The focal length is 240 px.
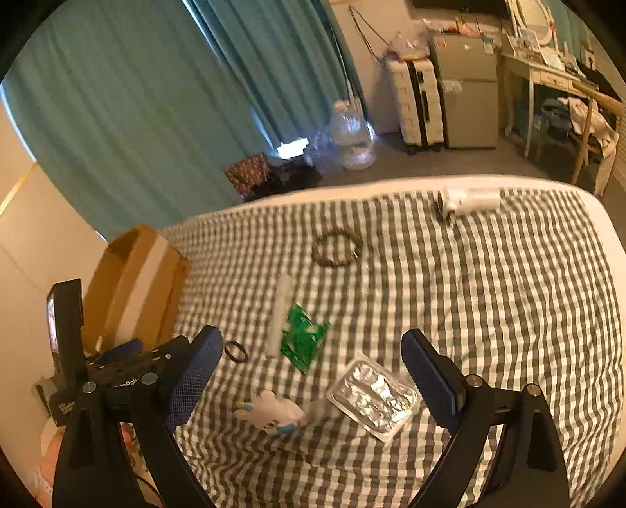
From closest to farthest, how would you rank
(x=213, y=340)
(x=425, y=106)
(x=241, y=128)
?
(x=213, y=340) < (x=425, y=106) < (x=241, y=128)

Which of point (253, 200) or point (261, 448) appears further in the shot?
point (253, 200)

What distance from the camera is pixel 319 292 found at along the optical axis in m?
0.337

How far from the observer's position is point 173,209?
3.641ft

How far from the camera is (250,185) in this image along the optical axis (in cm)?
168.1

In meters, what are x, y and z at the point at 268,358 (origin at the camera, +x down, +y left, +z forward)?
(0.132, 0.061, 0.308)

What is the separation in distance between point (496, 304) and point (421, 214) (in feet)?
0.553

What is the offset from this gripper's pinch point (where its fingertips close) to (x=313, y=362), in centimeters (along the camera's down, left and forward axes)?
(8.8, 0.1, 15.2)

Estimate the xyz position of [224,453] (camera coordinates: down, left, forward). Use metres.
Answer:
(0.266, 0.123, 0.237)

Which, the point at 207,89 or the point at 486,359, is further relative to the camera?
the point at 207,89

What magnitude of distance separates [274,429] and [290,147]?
7.319 ft

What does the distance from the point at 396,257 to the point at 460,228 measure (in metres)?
0.105

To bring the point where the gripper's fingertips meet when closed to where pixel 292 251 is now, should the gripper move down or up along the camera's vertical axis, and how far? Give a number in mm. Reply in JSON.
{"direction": "up", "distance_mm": 53}

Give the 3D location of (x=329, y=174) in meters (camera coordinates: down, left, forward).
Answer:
(-0.599, -0.112, 1.584)

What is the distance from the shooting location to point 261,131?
190.6 cm

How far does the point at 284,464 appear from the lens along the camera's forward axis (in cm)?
20.8

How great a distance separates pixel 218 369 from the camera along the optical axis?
1.064 ft

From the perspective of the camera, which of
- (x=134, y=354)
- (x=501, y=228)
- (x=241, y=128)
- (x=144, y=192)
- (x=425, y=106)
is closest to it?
(x=134, y=354)

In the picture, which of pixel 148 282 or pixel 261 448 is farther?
pixel 148 282

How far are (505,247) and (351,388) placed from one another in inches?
10.92

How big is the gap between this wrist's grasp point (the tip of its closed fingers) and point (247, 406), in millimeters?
166

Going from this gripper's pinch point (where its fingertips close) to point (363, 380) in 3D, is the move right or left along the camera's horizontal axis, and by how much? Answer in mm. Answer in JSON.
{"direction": "right", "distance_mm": 56}

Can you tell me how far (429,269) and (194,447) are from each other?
1.412 ft

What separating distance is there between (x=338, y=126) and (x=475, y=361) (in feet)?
4.694

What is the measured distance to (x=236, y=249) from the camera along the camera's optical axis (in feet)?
1.476

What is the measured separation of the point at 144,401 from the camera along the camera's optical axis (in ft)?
0.181

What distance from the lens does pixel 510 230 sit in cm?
25.8
